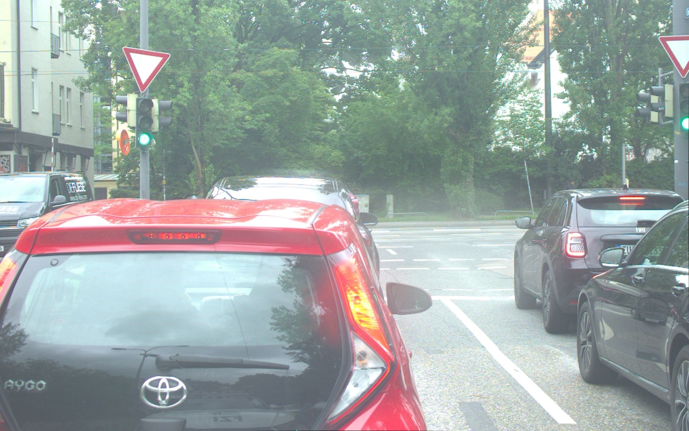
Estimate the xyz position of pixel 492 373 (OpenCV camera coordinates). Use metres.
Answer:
(1.25, 1.34, 10.26)

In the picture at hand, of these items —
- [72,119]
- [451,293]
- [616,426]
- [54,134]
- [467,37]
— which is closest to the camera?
[616,426]

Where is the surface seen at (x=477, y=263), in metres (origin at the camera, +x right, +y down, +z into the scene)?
(2.65, 1.02, 24.12)

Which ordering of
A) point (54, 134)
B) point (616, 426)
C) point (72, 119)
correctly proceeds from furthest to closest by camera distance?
point (72, 119)
point (54, 134)
point (616, 426)

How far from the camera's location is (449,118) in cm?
5055

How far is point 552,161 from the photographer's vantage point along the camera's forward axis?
60.8 meters

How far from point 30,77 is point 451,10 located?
21441 mm

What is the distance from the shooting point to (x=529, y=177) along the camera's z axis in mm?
60696

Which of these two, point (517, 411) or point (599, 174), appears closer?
point (517, 411)

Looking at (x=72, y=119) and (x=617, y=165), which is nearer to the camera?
(x=617, y=165)

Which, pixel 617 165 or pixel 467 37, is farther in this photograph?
pixel 617 165

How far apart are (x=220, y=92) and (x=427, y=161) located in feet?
40.5

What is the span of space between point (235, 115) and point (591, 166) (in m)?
18.2

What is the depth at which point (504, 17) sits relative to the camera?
51.4m

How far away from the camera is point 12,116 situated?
59.3m

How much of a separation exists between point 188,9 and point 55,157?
18.8m

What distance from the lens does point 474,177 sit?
2081 inches

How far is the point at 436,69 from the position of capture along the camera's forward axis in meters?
50.0

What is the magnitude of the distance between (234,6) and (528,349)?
39.6 m

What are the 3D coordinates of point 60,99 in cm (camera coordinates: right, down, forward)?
(-1512, -594, 6605)

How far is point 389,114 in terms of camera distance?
193 feet

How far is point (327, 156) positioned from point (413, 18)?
1190 centimetres

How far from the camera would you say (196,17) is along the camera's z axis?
50.0 metres
